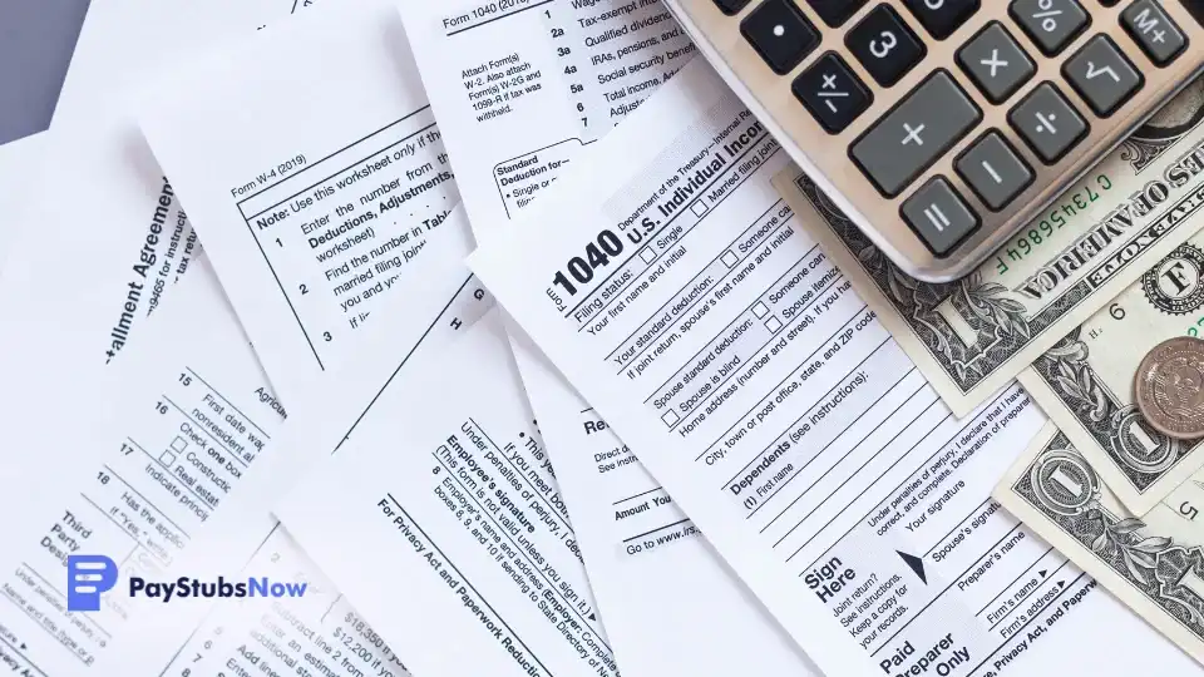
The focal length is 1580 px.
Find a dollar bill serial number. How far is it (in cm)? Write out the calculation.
Location: (1051, 222)
Edge pixels: (995, 268), (1108, 177)
Span in the image = sqrt((1108 - 995)**2 + (268 - 177)**2) = 145 px
True span ~ 2.9 cm
Depth = focal length * true span / span in the image = 1580 * 2.9 / 145 = 31.6 cm
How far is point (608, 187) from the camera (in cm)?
32.3
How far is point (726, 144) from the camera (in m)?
0.323
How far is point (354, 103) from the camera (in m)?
0.335
